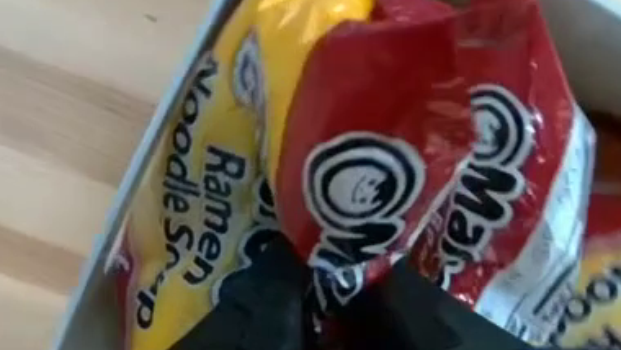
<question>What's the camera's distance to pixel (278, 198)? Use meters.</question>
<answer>0.081 meters.</answer>
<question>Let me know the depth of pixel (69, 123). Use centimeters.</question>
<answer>The camera is 16.7 centimeters from pixel (69, 123).</answer>
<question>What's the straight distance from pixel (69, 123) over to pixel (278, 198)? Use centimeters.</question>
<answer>Somewhere around 11.5 centimeters.</answer>
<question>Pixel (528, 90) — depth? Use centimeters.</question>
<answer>About 8.5 centimeters.</answer>
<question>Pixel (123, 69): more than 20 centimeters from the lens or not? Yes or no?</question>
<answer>No</answer>
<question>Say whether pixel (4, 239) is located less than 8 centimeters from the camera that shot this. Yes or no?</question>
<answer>No</answer>
